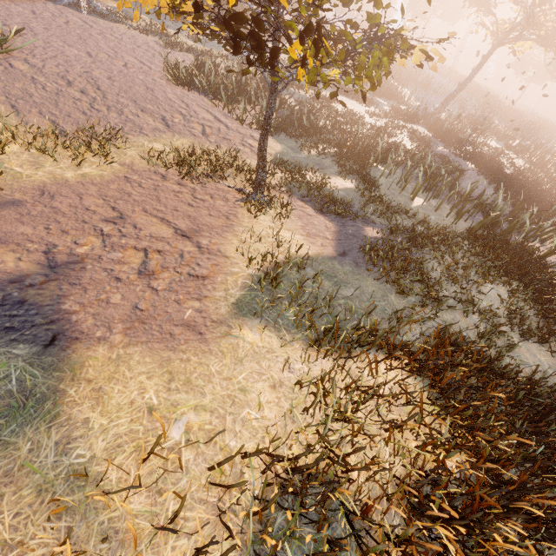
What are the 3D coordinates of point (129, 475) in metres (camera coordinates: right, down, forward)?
(-1.22, 1.62, 2.28)

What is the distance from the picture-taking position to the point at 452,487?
3025 millimetres

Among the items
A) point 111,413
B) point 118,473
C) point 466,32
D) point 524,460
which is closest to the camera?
point 118,473

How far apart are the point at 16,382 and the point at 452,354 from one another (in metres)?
5.69

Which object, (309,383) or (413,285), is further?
(413,285)

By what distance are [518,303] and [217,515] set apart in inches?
326

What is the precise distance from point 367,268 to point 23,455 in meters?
5.73

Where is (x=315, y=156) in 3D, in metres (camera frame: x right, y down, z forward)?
(1.45, -4.64, 10.64)

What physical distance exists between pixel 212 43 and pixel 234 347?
22.5m

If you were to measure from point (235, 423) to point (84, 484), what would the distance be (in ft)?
4.15

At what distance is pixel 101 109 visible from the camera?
8.41 meters

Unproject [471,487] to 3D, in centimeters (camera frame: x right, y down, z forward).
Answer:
(197, 214, 284)

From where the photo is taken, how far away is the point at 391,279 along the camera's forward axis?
586cm

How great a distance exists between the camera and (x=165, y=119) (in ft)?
30.3

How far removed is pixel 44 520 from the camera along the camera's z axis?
77.3 inches

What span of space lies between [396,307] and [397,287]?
0.51m

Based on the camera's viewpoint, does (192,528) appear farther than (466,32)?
No

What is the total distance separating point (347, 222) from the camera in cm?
764

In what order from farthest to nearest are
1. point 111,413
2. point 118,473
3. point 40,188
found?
point 40,188, point 111,413, point 118,473

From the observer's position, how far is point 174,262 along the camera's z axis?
180 inches

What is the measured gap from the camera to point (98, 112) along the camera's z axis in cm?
827

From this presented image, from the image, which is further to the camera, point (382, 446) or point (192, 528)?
point (382, 446)

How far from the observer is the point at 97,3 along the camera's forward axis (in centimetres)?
1541
